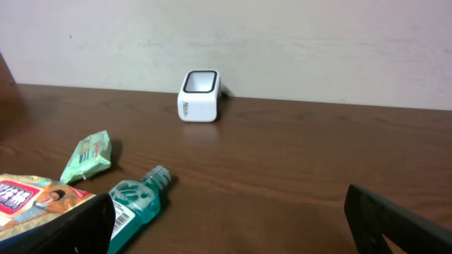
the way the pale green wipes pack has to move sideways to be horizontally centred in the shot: right.
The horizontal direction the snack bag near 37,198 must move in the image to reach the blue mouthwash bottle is right.
